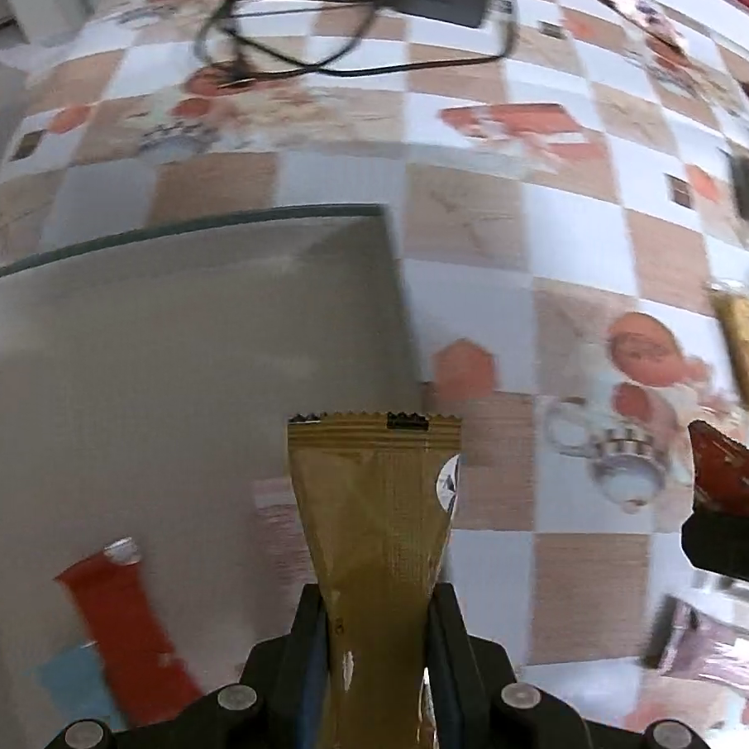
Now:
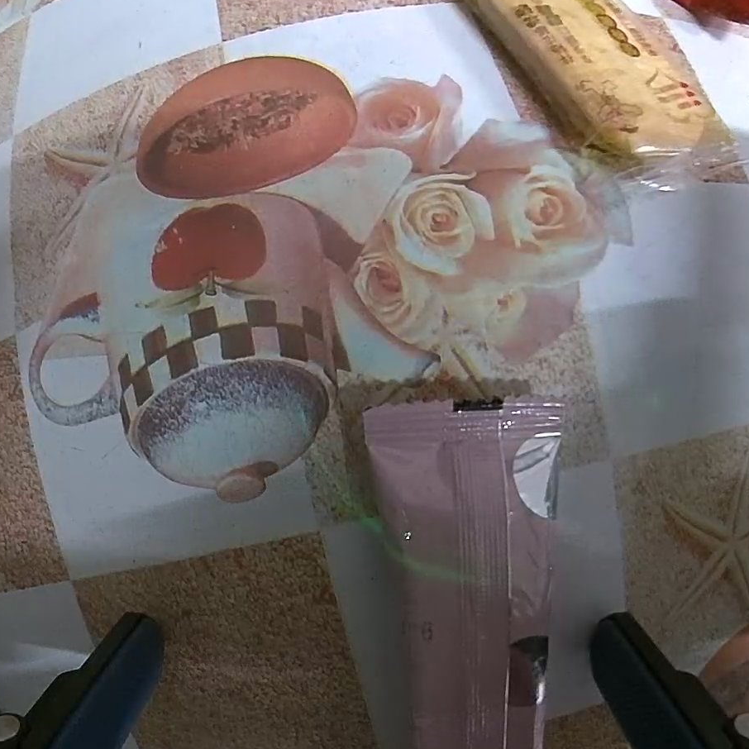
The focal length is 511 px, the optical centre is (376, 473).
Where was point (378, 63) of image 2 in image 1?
[691, 344]
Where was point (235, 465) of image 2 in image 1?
[630, 498]
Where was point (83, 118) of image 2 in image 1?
[577, 298]
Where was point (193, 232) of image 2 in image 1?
[628, 393]
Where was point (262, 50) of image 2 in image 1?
[653, 313]
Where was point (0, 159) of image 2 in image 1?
[522, 284]
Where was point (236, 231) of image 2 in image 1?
[643, 401]
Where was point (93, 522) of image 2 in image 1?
[561, 504]
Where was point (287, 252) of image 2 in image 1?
[659, 419]
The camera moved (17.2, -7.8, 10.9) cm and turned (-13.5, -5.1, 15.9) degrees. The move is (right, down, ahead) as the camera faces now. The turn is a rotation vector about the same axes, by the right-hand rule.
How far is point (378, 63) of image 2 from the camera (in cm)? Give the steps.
Match in image 1: (691, 344)
Lens distortion: too large to triangulate
Estimated depth ~ 9.9 cm
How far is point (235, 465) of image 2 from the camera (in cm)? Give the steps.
Match in image 1: (630, 498)
Lens distortion: too large to triangulate
Estimated depth ~ 11.0 cm
